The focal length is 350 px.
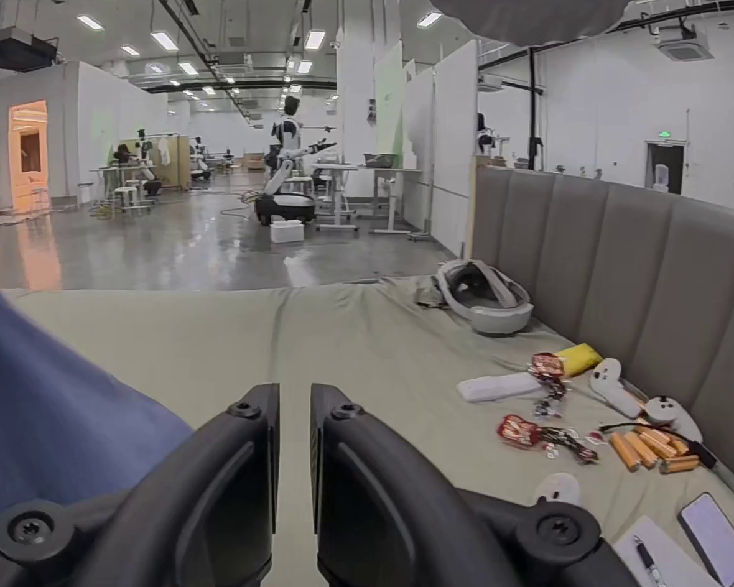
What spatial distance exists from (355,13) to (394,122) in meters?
3.07

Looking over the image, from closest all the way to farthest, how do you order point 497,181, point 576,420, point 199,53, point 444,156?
1. point 576,420
2. point 497,181
3. point 444,156
4. point 199,53

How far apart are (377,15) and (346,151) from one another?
101.00 inches

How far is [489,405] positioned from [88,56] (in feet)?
28.27

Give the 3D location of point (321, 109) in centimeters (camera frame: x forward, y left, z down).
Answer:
(639.6, 80.1, -367.4)

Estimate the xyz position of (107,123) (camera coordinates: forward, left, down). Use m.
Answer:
(5.190, 5.146, -3.364)

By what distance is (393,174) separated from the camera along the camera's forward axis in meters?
3.96

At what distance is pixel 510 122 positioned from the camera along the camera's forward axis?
740.6cm

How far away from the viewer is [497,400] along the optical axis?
563 millimetres

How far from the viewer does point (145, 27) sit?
473.8 cm

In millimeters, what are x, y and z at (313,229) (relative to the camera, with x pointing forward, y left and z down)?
(3929, 595, -719)

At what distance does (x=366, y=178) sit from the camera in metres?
5.00

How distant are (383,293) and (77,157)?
689.2 cm

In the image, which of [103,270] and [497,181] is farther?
[103,270]

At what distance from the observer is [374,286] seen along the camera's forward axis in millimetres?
1023

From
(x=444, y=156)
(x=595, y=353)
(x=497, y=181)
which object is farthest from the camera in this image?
(x=444, y=156)

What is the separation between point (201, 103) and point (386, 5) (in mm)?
4084

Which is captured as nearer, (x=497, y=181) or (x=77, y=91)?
(x=497, y=181)

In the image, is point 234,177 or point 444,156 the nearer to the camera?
point 444,156

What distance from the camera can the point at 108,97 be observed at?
5.09m

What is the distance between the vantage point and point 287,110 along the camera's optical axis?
368.5 cm

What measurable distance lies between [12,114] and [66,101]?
1399 millimetres

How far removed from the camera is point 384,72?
12.559 feet
